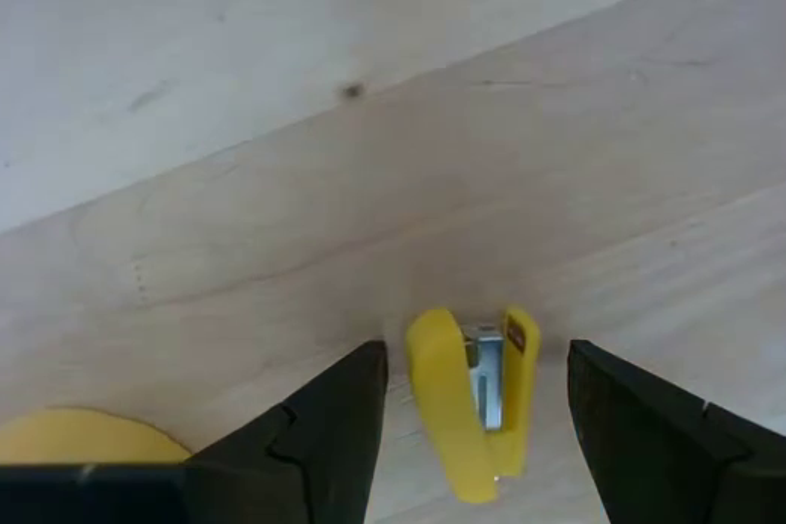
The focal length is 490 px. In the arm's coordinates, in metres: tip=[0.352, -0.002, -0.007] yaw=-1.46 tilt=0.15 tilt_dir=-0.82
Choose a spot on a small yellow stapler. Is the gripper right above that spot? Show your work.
Small yellow stapler: pixel (470, 403)
Where the gripper would land: (470, 357)
Offset right in the picture ≈ -0.003 m
Offset up in the picture ≈ -0.004 m
Picture right, in the arm's axes = (cos(yaw), sin(yaw)) = (cos(-1.46), sin(-1.46)) = (0.111, -0.994)
Picture up, in the arm's axes = (-sin(yaw), cos(yaw)) = (0.994, 0.111)
Move = offset right × picture right + offset up × picture up = -0.003 × (0.111, -0.994) + (-0.004) × (0.994, 0.111) = (-0.004, 0.003) m
New position = tip + move = (0.352, -0.002) + (-0.004, 0.003) = (0.348, 0.001) m
Distance to move = √((-0.004)² + 0.003²) = 0.005 m
Lined up (within 0.02 m)? 0.005 < 0.02, so yes
